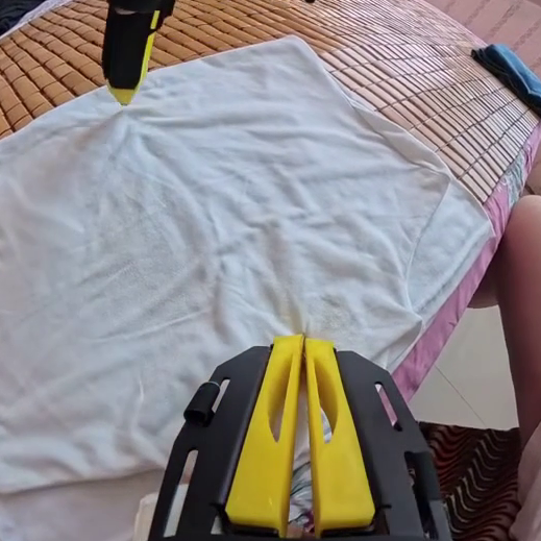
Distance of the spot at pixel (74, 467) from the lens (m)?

0.120m

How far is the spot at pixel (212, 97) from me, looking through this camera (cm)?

25.4cm

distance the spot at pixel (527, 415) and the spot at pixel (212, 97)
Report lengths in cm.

43.5cm

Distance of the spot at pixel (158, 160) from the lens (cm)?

21.3cm

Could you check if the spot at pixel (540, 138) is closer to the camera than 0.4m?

no

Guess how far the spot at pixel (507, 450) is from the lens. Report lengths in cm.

21.4cm

